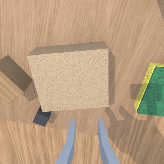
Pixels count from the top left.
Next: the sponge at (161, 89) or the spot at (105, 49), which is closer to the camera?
the spot at (105, 49)

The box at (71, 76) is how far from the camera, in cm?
It's about 20.0 cm away.

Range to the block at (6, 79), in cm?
I'd estimate 20.5 cm.

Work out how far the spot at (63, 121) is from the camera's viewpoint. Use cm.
Estimated at 30.1 cm.

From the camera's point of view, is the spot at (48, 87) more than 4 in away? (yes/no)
yes

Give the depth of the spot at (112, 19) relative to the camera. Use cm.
20.7 cm.

